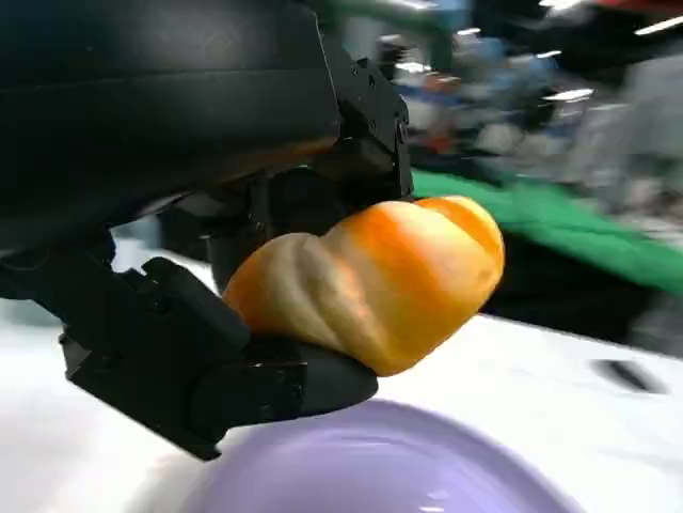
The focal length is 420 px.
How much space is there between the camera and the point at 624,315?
73.6 centimetres

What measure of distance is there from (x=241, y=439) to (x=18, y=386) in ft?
0.455

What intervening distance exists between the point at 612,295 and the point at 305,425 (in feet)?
2.237

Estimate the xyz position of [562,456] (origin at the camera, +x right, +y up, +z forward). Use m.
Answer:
(0.158, -0.146, 0.305)

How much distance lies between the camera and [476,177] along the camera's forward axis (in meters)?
0.969

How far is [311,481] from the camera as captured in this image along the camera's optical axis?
22.4 centimetres

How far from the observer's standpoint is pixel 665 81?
3.546 ft

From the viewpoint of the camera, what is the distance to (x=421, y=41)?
1.111 m

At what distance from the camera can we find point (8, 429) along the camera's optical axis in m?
0.216

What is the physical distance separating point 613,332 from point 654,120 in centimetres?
69.4

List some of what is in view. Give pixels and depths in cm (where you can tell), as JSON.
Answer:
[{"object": "bread", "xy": [375, 278]}, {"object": "plate", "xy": [375, 471], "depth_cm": 24.0}]

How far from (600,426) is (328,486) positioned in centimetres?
26.1

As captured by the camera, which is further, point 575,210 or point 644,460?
point 575,210

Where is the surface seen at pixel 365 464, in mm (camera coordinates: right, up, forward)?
(11, -120, 242)

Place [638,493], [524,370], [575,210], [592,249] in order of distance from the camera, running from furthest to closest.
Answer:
[575,210] > [592,249] > [524,370] > [638,493]

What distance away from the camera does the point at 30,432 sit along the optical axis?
217 millimetres

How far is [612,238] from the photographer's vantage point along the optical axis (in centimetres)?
72.3

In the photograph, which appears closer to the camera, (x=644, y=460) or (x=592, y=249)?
(x=644, y=460)
